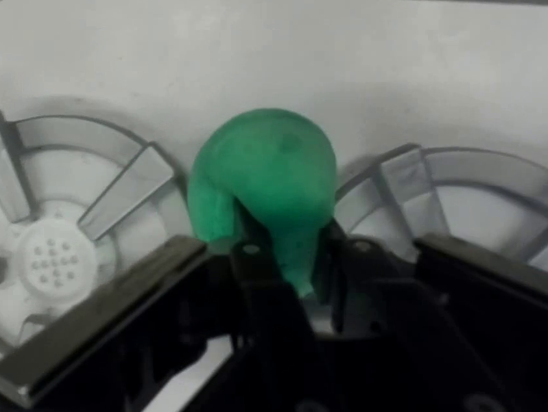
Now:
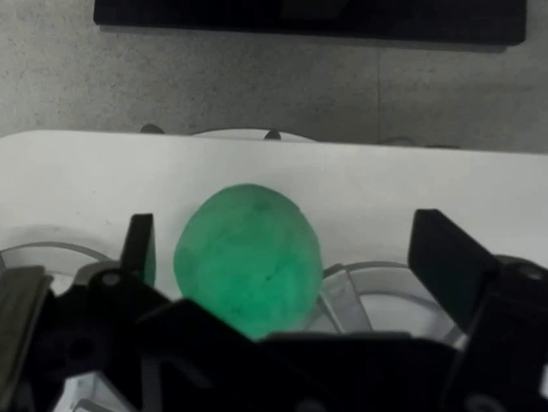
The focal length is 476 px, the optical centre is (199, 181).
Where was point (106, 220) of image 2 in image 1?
[133, 92]
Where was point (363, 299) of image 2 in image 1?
[439, 190]
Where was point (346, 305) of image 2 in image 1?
[416, 191]
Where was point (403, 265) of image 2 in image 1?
[488, 151]
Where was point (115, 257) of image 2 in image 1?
[143, 134]
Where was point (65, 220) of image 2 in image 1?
[86, 91]
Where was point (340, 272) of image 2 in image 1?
[413, 151]
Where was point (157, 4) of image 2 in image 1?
out of view
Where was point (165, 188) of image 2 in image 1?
[202, 54]
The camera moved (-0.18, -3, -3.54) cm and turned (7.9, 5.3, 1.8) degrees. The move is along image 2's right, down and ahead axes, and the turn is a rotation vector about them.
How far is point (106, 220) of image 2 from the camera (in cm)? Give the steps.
Match in image 1: (133, 92)
Lens distortion: small
With the camera's turn undone = (133, 92) rotated by (-7.9, -5.3, -1.8) degrees = (87, 161)
Parallax in y = 161 − 220 = -59 px
Pixels from centre = 161 − 181 = -20 px
Depth = (focal length × move down − pixels from centre × move ahead) / parallax = (476 × (-3) − (-20) × (-3.54)) / (-59) = (-1428 − 70.8) / (-59) = -1498.8 / (-59) = 25.4 cm
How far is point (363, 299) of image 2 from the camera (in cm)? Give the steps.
Match in image 1: (439, 190)
Lens distortion: small
With the camera's turn undone = (439, 190) rotated by (-7.9, -5.3, -1.8) degrees = (389, 248)
Parallax in y = 248 − 299 = -51 px
Pixels from centre = 248 − 181 = 67 px
Depth = (focal length × move down − pixels from centre × move ahead) / parallax = (476 × (-3) − 67 × (-3.54)) / (-51) = (-1428 − (-237.18)) / (-51) = -1190.82 / (-51) = 23.3 cm
